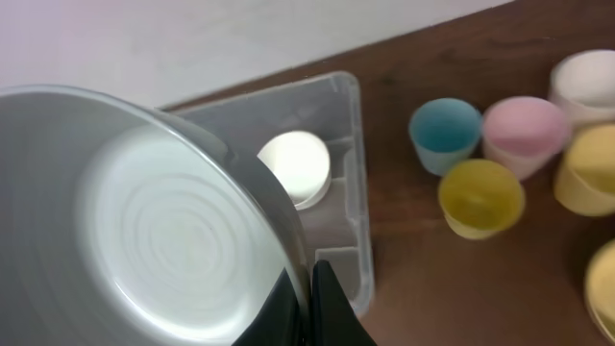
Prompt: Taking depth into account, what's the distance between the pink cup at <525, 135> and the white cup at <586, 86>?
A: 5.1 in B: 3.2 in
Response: B

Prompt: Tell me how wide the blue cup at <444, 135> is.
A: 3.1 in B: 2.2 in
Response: A

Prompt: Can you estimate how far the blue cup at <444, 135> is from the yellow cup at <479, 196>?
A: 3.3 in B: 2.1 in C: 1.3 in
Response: A

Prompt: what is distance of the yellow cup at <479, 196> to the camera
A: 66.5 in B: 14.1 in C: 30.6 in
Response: B

